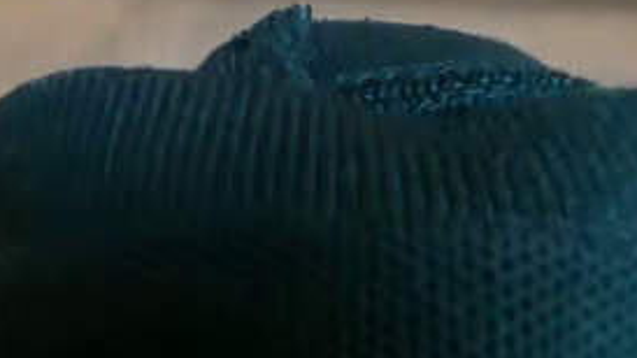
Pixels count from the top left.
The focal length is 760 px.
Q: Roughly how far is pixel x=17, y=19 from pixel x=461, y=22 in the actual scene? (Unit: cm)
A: 36.5 cm.
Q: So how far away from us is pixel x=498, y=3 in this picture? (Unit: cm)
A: 66.1 cm.
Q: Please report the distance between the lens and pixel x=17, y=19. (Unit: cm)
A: 56.6 cm.
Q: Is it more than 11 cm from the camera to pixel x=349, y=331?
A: No.
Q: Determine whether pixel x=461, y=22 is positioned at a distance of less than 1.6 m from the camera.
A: Yes.
